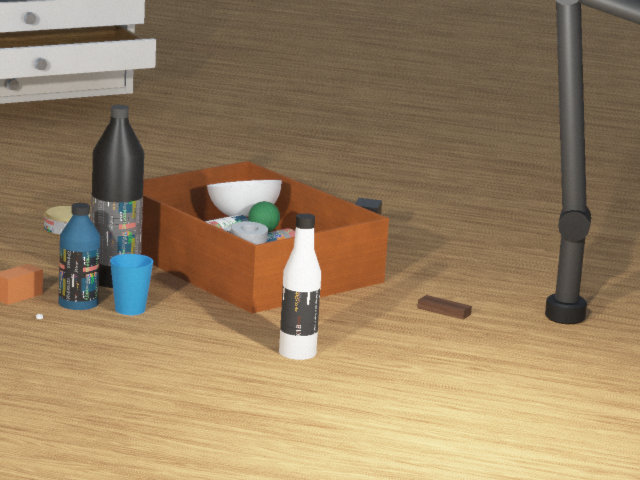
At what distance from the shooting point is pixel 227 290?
354.0 cm

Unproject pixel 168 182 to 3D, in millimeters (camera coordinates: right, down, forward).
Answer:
(-278, -106, 3812)

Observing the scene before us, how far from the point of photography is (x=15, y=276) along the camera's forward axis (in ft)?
11.388

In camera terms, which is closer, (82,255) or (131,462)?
(131,462)

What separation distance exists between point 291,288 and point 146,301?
0.312 m

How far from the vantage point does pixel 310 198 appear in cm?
379.6

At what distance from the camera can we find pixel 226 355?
3311 mm

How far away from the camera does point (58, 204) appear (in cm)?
399.9

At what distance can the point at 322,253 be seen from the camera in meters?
3.565

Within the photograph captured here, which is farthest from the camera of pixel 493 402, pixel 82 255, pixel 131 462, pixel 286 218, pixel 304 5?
pixel 304 5

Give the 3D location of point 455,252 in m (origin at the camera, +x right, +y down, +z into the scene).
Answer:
(0.252, 0.023, 3.865)

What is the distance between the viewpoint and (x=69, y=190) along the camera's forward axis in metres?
4.088

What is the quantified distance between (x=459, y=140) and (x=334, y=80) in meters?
0.552

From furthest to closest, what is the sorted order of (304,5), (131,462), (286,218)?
(304,5) > (286,218) > (131,462)

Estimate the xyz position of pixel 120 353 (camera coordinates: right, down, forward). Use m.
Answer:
(-0.317, 0.180, 3.293)

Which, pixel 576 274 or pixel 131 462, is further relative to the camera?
pixel 576 274

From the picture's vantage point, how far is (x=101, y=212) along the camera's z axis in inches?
139.31

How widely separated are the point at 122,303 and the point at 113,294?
10.0cm

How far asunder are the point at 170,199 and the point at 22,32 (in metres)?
1.010

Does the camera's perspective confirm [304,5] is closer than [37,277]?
No

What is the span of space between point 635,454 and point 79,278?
3.235 ft

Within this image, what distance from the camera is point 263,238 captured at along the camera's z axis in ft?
11.931

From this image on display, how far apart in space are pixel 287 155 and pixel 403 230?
0.521 m
